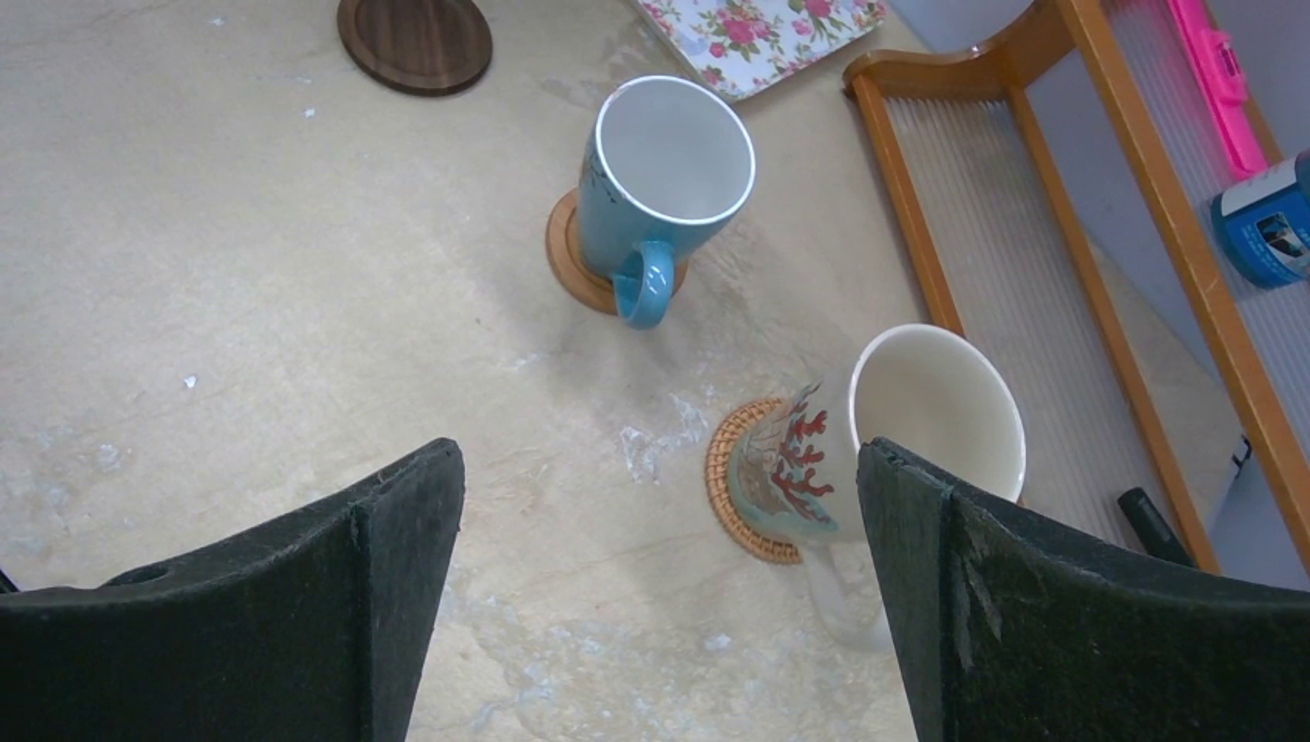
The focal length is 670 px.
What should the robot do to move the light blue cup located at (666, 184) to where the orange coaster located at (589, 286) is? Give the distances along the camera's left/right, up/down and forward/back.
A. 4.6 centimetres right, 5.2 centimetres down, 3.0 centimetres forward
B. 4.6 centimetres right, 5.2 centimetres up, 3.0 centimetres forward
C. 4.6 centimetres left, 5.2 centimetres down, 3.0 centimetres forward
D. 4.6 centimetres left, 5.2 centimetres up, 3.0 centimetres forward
C.

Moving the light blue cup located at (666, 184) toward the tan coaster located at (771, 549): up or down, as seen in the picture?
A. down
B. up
A.

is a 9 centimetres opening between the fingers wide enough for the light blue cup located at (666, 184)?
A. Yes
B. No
A.

